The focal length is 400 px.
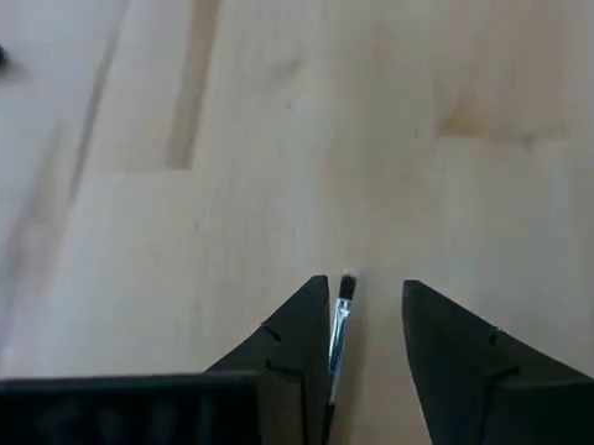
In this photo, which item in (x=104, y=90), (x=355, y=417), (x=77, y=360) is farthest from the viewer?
(x=104, y=90)

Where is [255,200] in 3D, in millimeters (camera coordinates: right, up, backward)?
(-13, 7, -135)

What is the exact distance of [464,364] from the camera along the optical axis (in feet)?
0.213

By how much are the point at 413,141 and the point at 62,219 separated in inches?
4.87

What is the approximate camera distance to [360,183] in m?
0.129

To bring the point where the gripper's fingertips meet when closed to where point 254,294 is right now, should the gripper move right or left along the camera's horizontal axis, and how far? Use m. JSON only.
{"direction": "left", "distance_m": 0.033}

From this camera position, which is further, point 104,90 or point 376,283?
point 104,90

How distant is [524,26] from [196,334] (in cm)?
15.4

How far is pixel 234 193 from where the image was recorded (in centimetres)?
13.7

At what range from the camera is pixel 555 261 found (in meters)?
0.110

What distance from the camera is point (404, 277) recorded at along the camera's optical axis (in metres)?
0.118

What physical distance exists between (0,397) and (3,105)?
0.168m

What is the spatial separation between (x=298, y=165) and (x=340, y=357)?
6.3 cm

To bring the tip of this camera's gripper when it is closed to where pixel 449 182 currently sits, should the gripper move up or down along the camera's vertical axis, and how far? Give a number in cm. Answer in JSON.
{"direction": "up", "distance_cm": 3.3}

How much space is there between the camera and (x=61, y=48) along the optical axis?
172 millimetres

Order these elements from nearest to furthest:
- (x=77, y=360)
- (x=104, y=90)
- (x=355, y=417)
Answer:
(x=355, y=417) < (x=77, y=360) < (x=104, y=90)

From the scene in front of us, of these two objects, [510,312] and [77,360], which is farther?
[77,360]

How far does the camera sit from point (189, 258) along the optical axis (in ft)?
0.435

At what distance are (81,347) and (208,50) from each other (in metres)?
0.114

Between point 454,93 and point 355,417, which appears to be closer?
point 355,417

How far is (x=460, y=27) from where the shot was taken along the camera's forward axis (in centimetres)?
14.1

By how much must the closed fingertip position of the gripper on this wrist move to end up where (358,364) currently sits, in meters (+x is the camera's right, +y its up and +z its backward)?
(-0.003, -0.020, -0.005)

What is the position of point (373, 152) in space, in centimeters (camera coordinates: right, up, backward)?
(2.6, 2.3, -13.2)

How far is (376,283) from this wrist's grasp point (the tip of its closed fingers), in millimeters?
12

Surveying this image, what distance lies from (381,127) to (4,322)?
0.139 metres

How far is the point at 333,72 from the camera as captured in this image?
0.145m

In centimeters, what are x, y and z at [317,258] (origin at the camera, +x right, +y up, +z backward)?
(0.7, -1.1, -12.5)
